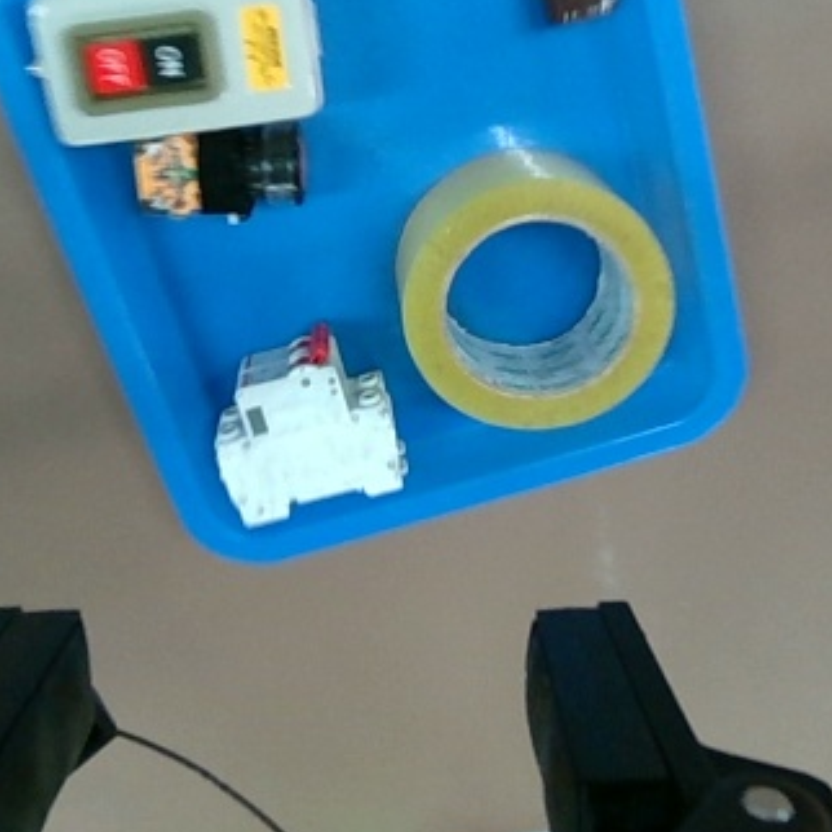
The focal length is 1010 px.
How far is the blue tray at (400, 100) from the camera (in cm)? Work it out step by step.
Physical size ≈ 26.1 cm
Opposite edges: (47, 207), (683, 16)
Size in pixels = √((683 − 47)² + (207 − 16)²) = 664 px
Distance from the camera = focal length × physical size ÷ size in pixels = 1010 × 26.1 ÷ 664 = 39.7 cm
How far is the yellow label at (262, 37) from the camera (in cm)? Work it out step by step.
Physical size ≈ 2.9 cm
Opposite edges: (258, 7), (270, 89)
Size in pixels = √((270 − 258)² + (89 − 7)²) = 83 px
Distance from the camera = focal length × physical size ÷ size in pixels = 1010 × 2.9 ÷ 83 = 35.3 cm
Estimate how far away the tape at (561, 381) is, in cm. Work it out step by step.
Physical size ≈ 11.1 cm
Opposite edges: (399, 289), (673, 289)
Size in pixels = 673 − 399 = 274 px
Distance from the camera = focal length × physical size ÷ size in pixels = 1010 × 11.1 ÷ 274 = 40.9 cm
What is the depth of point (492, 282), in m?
0.46
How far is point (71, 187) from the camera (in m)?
0.40
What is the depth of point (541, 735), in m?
0.14
